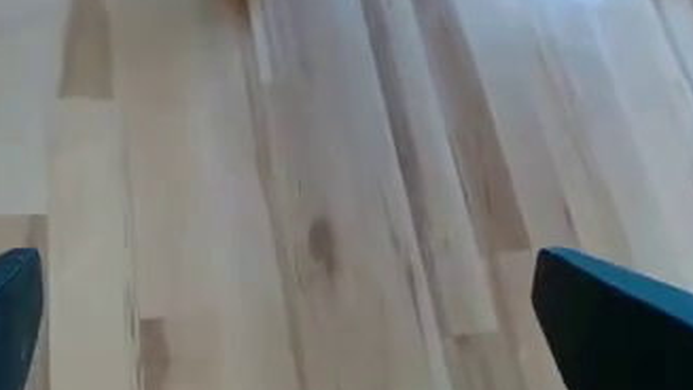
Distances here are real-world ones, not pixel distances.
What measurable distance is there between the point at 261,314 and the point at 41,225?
0.13 meters

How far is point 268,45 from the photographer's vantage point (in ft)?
1.45

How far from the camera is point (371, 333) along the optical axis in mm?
400

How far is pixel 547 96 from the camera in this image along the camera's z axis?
0.55m

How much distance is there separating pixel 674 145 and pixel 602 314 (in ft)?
1.79

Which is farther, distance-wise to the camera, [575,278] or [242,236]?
[242,236]

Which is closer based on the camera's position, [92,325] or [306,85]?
[92,325]

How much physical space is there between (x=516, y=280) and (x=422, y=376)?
0.10m

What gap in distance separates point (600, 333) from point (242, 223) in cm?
30.4

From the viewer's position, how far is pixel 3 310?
85mm

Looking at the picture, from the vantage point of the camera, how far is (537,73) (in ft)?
1.81

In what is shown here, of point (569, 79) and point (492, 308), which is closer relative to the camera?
point (492, 308)

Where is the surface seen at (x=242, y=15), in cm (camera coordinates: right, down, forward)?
(-6.9, -11.8, 44.3)

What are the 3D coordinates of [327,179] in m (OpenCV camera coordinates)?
(-0.013, -0.010, 0.425)

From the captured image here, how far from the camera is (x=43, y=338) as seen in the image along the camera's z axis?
0.32m

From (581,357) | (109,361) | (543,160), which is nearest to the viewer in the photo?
(581,357)

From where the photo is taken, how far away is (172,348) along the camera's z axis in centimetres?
34.3

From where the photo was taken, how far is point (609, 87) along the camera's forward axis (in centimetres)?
58.4

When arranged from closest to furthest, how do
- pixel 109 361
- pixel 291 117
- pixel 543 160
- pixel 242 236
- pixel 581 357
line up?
pixel 581 357 < pixel 109 361 < pixel 242 236 < pixel 291 117 < pixel 543 160

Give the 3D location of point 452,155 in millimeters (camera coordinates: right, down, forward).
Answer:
(69, -27, 480)

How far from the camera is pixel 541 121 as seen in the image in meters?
0.53

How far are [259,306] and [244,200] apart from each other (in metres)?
0.06

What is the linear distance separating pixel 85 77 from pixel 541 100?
33.8cm
